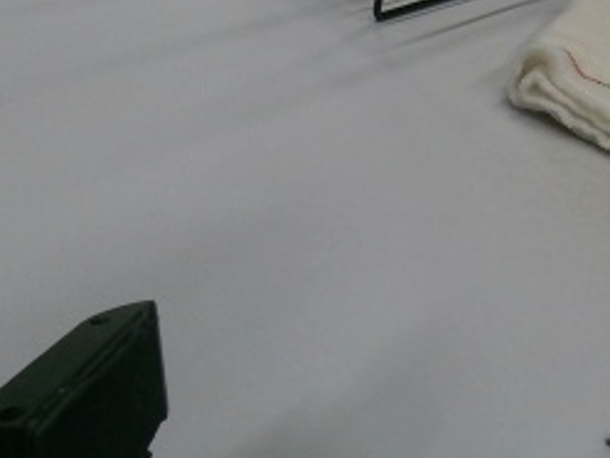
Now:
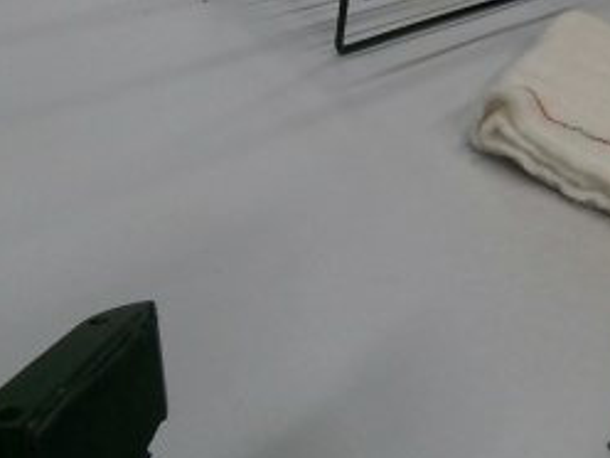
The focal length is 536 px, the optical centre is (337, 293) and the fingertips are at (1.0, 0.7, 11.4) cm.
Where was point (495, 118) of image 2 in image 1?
[533, 75]
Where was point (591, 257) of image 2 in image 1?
out of view
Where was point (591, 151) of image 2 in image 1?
out of view
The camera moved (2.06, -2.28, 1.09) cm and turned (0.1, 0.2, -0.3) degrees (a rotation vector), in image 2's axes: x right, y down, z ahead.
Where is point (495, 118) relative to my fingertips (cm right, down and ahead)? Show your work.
Same point in image 1: (533, 75)
Lens distortion: small
With the camera's turn undone = (533, 75) rotated by (-0.1, -0.2, 0.3) degrees = (532, 77)
Shift in y = 77 - 118 = -41 px
Pixels from centre = 77 - 293 = -216 px
Depth = (focal length * move down - pixels from centre * move ahead) / shift = (536 * (-2.28) - (-216) * 1.09) / (-41) = (-1222.08 - (-235.44)) / (-41) = -986.64 / (-41) = 24.1 cm
Right of the camera = (x - centre x) * depth / focal length = (495 - 337) * 24.1 / 536 = 7.1 cm
Down from the camera = (y - centre y) * depth / focal length = (118 - 293) * 24.1 / 536 = -7.9 cm
From the fingertips = (right, down, depth) - fingertips = (7.1, -7.9, 24.1) - (1.0, 0.7, 11.4) = (6.1, -8.6, 12.7) cm
Would closing now pinch that exact spot? no
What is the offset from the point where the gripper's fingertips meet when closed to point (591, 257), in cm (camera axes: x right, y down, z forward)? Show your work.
Same point in image 1: out of view, so can't triangulate
Depth ≈ 21.2 cm
Right of the camera = (x - centre x) * depth / focal length = (591 - 337) * 21.2 / 536 = 10.0 cm
Down from the camera = (y - centre y) * depth / focal length = (257 - 293) * 21.2 / 536 = -1.4 cm
From the fingertips = (right, down, depth) - fingertips = (10.0, -1.4, 21.2) - (1.0, 0.7, 11.4) = (9.0, -2.1, 9.8) cm
Would closing now pinch that exact spot? no
